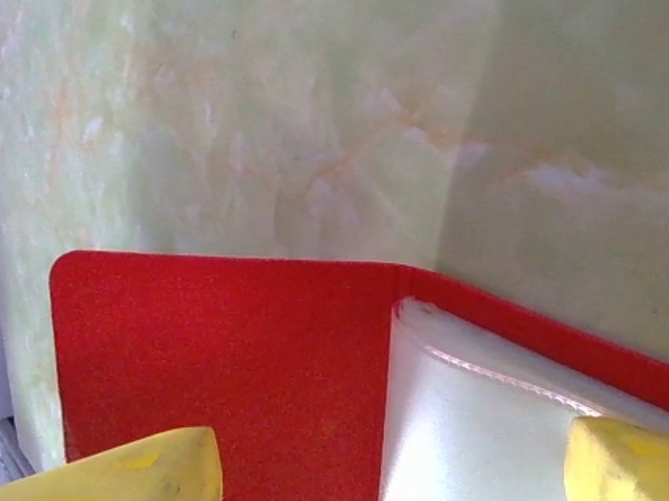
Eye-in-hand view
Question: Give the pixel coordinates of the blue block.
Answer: I'd need a view that shows the blue block, and this one doesn't.

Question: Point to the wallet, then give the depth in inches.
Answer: (x=221, y=338), 5.0 inches

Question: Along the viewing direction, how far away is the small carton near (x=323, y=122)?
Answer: This photo doesn't show any small carton.

